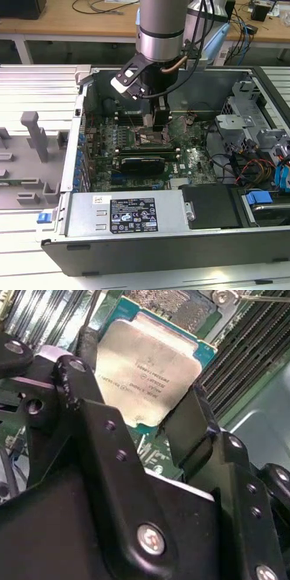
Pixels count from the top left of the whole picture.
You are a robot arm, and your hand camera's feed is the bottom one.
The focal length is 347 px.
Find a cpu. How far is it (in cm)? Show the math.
Pixel: (150, 376)
Endpoints: (98, 340), (184, 394)
Apparent span = √((184 - 98)² + (394 - 340)²) = 102 px
True span ≈ 4.3 cm
Distance = focal length · true span / apparent span = 347 · 4.3 / 102 = 14.6 cm
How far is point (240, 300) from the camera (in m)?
0.202
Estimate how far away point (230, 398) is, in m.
0.239
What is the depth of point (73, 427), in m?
0.088
